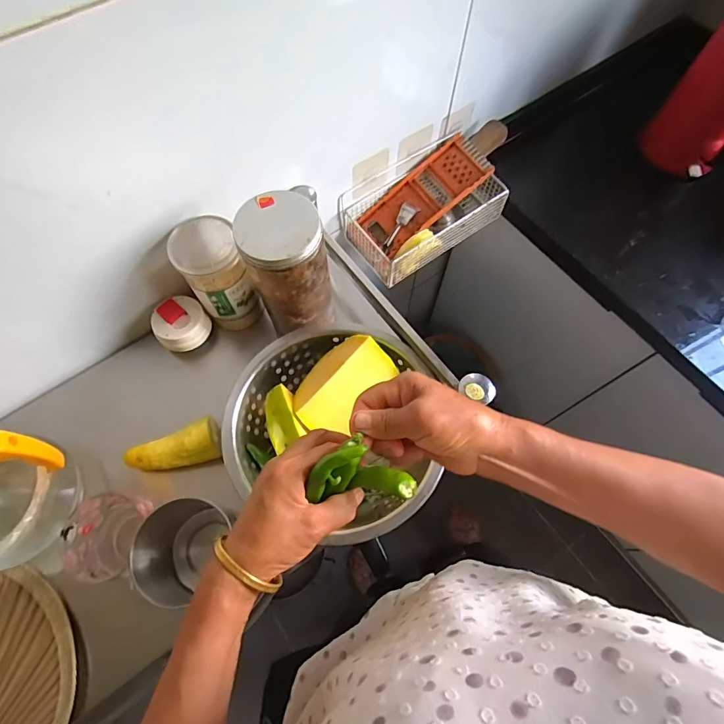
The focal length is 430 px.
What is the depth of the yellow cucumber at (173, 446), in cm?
53.9
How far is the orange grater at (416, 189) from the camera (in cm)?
73.1
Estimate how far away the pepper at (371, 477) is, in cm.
32.0
